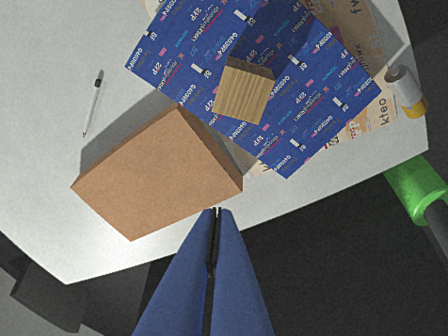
What distance separates the box at 159,175 from the camera?
12.4 inches.
i need the depth for the battery at 406,90
8.9 inches.
Using depth, how far is the box at 159,175 from the pencil at 91,105?
4.8 inches.
Estimate the real-world distance between point 173,5 and the cube at 244,90.
4.1 inches.
The book at 268,41: less than 4 inches from camera? Yes or no?
No.
